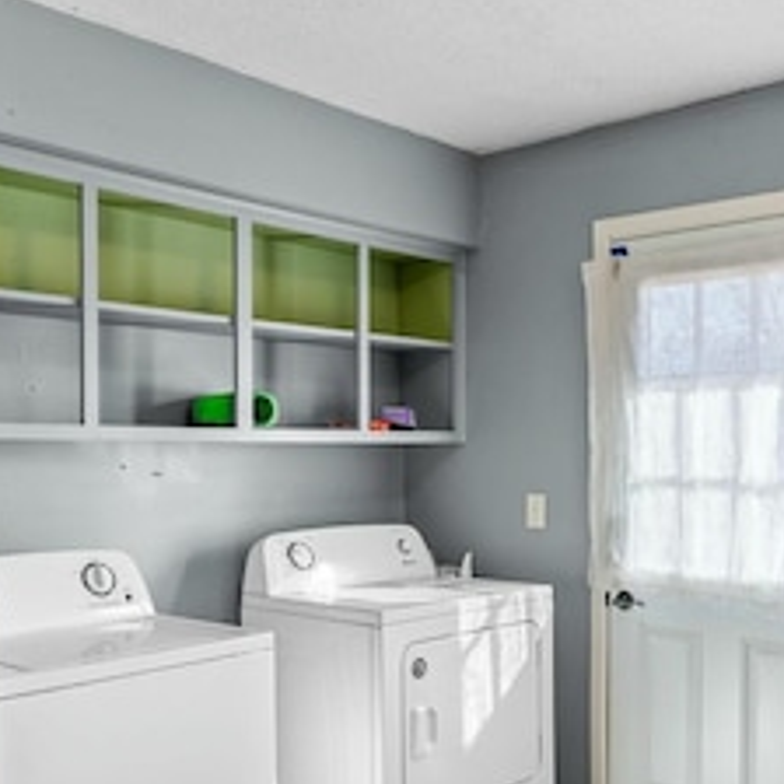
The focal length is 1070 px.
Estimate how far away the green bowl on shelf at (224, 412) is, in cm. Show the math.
Endpoints: (188, 409), (278, 409)
Actual size ~ 26.2 cm
Apparent size = 278 - 188 = 90 px
Depth = focal length * actual size / apparent size = 1070 * 26.2 / 90 = 311.5 cm
